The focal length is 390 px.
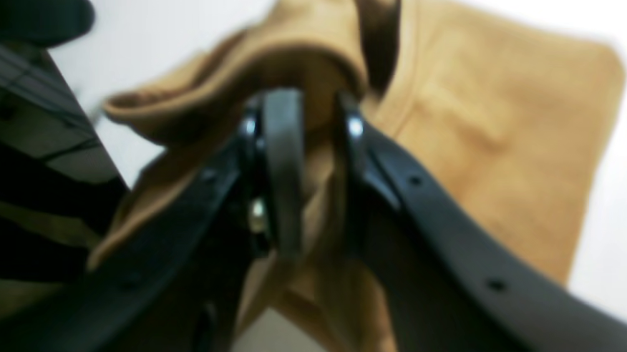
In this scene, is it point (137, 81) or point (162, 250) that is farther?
point (137, 81)

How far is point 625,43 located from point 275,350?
23.2cm

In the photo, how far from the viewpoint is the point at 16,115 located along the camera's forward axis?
5.002ft

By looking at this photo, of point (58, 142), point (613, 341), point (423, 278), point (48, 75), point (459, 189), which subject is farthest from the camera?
point (58, 142)

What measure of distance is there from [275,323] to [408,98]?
13.2cm

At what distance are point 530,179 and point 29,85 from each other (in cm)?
91.5

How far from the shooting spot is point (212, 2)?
0.301 meters

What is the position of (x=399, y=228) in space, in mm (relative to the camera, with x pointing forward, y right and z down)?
(76, 17, 10)

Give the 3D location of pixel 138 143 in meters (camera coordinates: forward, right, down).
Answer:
(0.276, -0.123, -0.023)

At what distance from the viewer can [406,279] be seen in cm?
7.6

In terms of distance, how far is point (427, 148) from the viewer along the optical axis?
12.6 centimetres

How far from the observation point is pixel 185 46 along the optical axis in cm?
29.3

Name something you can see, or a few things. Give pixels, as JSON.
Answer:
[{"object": "t-shirt", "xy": [486, 107]}]

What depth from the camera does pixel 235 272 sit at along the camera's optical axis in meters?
0.090

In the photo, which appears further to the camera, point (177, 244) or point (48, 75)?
point (48, 75)

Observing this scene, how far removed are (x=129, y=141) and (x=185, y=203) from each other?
232mm

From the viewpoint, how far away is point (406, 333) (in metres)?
0.082

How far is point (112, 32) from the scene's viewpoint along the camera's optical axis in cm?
32.6
